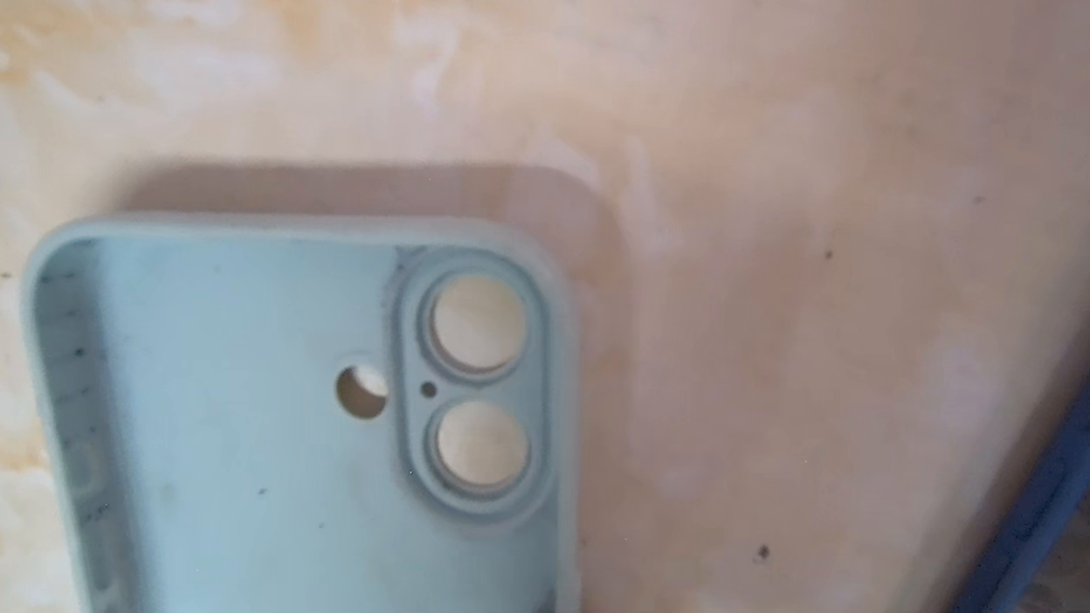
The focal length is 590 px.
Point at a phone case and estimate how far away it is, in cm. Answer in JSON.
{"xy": [313, 591], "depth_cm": 9.5}
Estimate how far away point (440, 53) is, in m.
0.078
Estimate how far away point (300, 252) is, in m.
0.083
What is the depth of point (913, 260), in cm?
8.0
